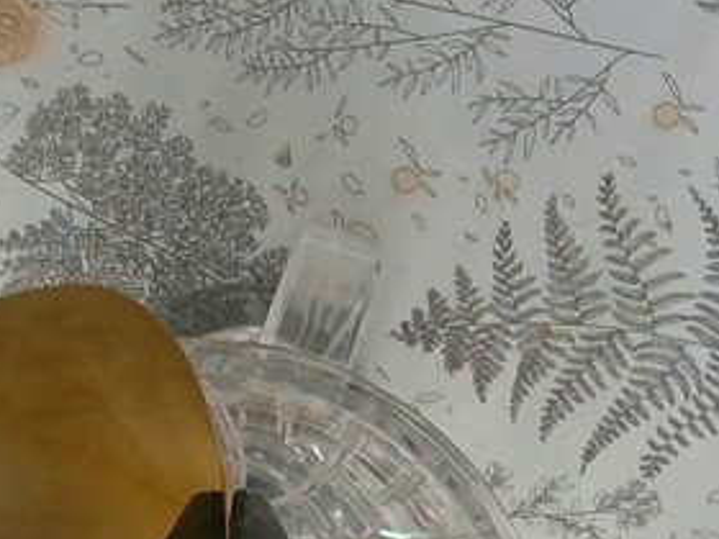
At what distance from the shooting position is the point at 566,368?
357 millimetres

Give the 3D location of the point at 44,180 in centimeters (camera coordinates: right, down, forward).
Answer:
(-10.8, -3.0, 34.1)

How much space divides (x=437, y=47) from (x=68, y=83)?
0.407ft

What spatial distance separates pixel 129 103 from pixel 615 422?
0.655ft

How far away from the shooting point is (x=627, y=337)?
0.358m

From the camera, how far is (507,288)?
0.354m

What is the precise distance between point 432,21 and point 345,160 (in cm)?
5.3

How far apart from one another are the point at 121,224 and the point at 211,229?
31 mm

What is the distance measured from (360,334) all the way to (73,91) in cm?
12.8

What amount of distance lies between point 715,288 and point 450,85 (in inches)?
4.46

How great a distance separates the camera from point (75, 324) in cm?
12.0

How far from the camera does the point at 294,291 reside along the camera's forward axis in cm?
34.8

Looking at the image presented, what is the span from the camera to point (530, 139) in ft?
1.156

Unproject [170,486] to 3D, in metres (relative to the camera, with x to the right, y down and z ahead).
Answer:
(-0.026, 0.030, 0.135)

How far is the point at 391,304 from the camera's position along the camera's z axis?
35.1 centimetres

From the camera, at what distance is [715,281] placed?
1.178 ft

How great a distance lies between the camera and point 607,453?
1.178 feet

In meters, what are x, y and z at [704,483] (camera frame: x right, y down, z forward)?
(0.120, 0.076, 0.362)
